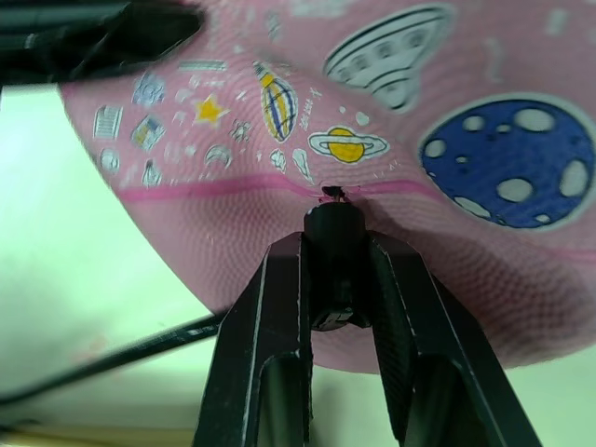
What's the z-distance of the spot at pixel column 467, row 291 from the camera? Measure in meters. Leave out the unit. 0.084
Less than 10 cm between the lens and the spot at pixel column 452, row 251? yes
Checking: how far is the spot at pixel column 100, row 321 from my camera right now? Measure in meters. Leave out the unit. 0.204
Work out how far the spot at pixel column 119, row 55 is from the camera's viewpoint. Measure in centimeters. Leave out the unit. 11.1
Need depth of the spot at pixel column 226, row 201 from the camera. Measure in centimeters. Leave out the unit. 11.5
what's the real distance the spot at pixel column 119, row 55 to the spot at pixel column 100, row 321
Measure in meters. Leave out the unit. 0.153
